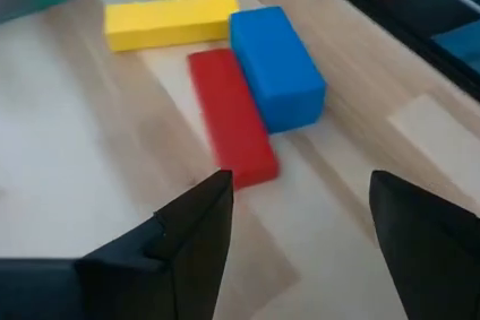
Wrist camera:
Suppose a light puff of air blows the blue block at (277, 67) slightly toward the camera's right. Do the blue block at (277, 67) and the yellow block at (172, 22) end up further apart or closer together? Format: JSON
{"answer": "further apart"}
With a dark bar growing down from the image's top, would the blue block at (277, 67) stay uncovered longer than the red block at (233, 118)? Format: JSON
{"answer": "no"}
